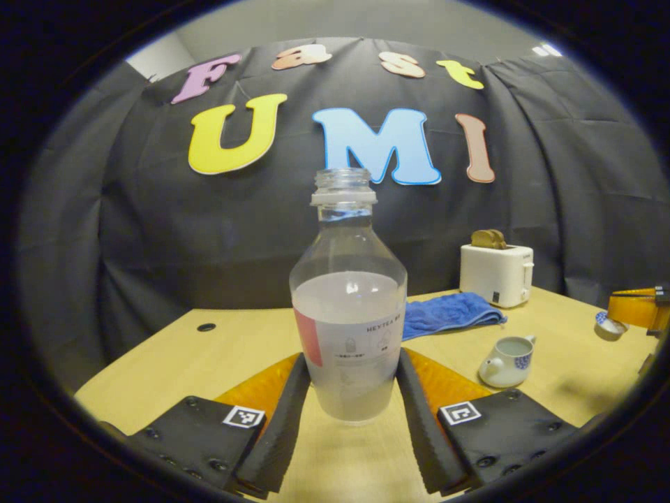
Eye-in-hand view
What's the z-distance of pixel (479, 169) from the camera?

Depth: 25.0 in.

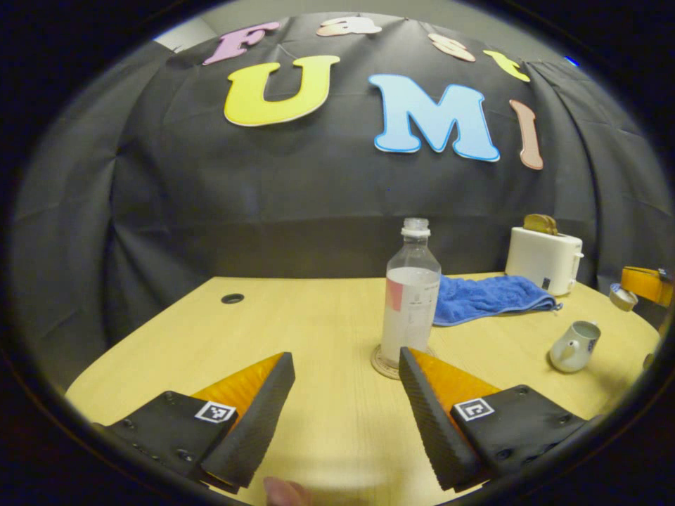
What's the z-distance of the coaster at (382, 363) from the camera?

Depth: 10.6 in.

